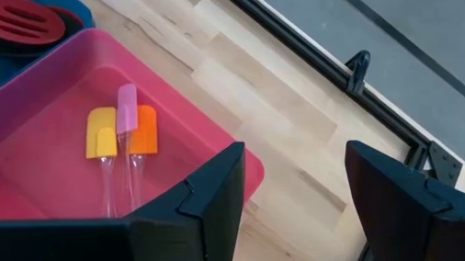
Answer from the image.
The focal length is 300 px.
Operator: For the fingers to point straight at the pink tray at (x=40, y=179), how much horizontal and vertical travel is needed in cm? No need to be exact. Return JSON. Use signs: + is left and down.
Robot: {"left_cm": 26, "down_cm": 13}
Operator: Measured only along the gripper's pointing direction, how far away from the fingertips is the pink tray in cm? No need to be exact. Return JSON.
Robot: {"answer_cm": 18}
